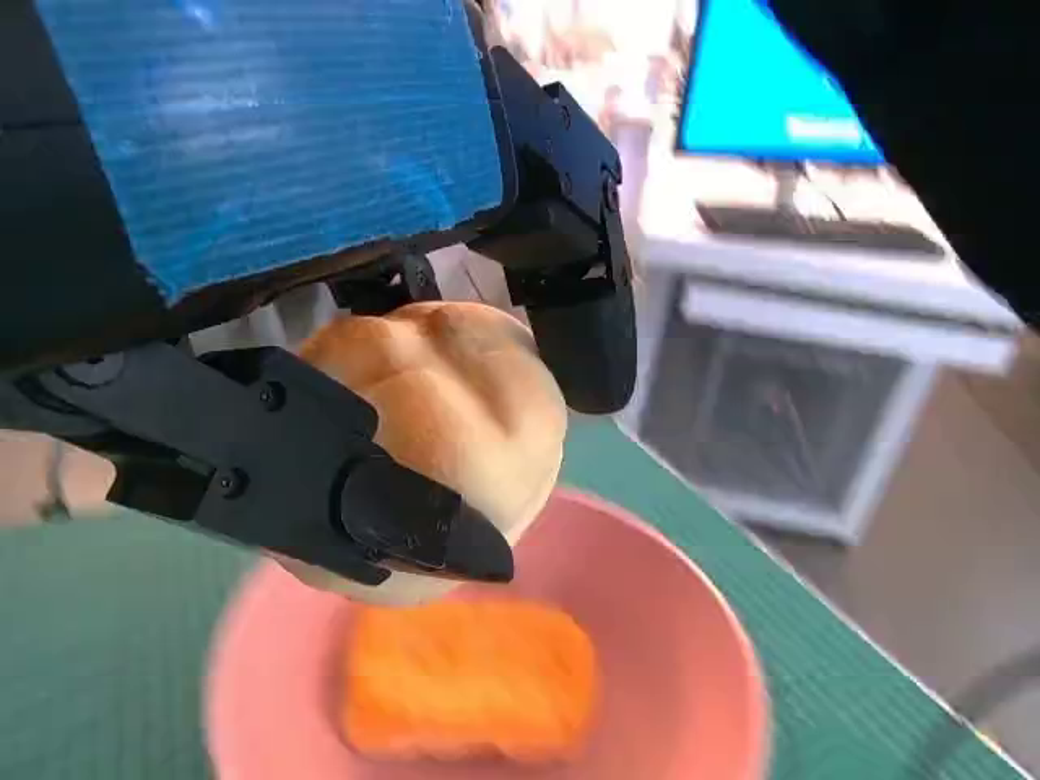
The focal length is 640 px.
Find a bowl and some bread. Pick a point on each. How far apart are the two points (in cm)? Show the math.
Bowl: pixel (684, 707), depth: about 26.3 cm
Bread: pixel (449, 678), depth: about 26.3 cm
Offset in the image plane: about 9.9 cm
Depth offset = 26.3 - 26.3 = 0.0 cm
Distance = sqrt(offset in the image plane^2 + depth offset^2) = sqrt(9.9^2 + 0.0^2) = 9.9 cm
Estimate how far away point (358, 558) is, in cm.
9.3
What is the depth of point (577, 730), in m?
0.262
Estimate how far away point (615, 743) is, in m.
0.276
